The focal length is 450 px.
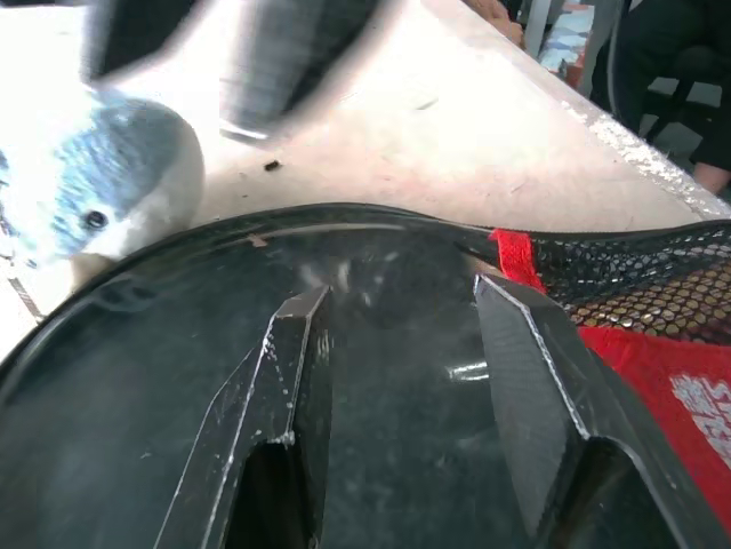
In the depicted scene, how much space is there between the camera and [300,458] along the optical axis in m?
0.06

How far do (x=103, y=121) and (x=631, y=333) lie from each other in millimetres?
190

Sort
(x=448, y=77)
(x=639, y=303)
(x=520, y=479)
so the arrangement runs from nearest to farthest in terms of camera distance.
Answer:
(x=520, y=479), (x=639, y=303), (x=448, y=77)

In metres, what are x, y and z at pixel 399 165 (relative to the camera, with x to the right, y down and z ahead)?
(0.016, -0.053, 0.217)

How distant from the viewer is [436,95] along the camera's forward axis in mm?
274

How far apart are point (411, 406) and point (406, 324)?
0.04 meters

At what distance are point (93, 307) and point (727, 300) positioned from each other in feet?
0.74

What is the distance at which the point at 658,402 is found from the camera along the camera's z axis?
0.13m

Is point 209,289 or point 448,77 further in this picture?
point 448,77

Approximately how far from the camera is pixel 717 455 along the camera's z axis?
0.390ft

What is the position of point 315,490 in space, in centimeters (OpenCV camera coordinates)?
(-0.8, 3.3, 6.8)

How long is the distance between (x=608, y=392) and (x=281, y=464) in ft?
0.15

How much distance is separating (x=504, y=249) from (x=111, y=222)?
149mm

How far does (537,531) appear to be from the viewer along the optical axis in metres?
0.07

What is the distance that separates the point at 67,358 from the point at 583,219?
7.88 inches

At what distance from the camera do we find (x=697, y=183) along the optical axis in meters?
0.21

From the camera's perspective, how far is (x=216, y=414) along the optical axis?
0.06m

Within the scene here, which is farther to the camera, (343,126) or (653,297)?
(343,126)

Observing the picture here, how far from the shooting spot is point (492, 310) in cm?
9.0

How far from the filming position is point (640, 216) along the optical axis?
18.4cm

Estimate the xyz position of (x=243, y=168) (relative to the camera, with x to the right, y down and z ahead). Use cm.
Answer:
(-5.6, -5.0, 20.8)

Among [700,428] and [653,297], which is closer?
[700,428]

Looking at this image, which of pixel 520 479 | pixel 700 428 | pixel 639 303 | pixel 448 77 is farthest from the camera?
pixel 448 77
